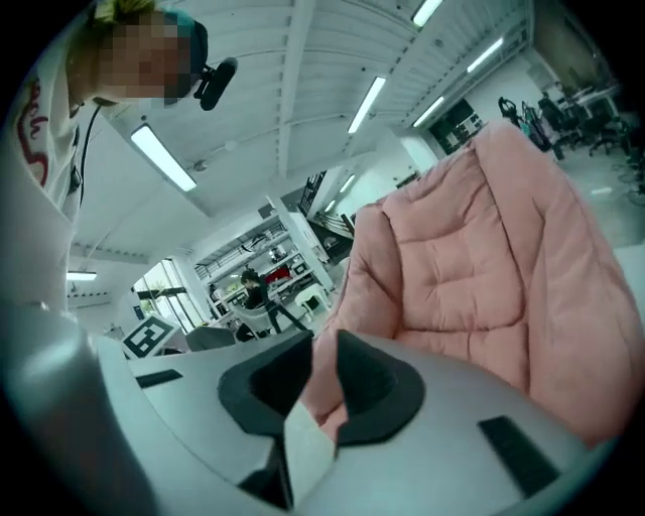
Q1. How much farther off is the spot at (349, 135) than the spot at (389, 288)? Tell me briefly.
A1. by 268 cm

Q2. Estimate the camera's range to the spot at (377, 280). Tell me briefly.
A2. Somewhere near 49 cm.

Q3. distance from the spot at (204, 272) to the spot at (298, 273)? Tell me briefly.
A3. Straight line: 212 cm.

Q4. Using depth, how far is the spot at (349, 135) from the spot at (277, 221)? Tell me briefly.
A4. Estimated: 275 cm.

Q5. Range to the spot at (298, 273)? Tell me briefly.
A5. Maybe 299 cm.

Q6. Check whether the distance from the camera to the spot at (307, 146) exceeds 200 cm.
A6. Yes.

